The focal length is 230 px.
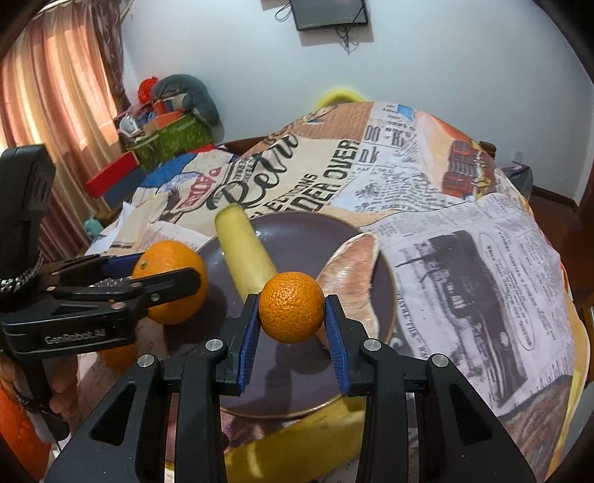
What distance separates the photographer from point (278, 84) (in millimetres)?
1168

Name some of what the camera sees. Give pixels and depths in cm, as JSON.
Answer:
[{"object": "plate", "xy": [312, 238], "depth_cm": 21.6}, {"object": "orange", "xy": [176, 256], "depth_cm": 14.9}, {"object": "small mandarin", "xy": [290, 307], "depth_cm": 10.0}, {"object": "banana", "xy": [297, 435], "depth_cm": 8.9}]

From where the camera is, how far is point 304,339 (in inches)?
4.04

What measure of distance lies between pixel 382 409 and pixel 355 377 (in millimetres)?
17

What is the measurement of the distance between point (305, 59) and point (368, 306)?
141.7 centimetres

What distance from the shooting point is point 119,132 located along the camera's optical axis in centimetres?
124.5

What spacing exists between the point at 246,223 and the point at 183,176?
808 millimetres

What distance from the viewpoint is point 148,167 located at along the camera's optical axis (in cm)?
133.9

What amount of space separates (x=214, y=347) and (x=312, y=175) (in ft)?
1.14

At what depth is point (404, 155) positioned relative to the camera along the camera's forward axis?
0.37 m

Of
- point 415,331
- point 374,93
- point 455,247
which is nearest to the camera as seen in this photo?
point 415,331

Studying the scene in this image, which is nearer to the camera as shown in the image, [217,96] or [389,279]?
[389,279]

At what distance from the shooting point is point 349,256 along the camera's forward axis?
172 mm

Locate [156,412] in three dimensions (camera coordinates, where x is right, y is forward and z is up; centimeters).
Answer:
(-4.1, 4.7, -5.1)

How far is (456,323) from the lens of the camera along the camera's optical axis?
0.13 meters

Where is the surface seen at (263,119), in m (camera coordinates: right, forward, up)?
(-0.183, 1.384, 0.858)

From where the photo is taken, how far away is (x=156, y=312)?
0.14 metres

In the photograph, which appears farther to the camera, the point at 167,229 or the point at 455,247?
the point at 167,229
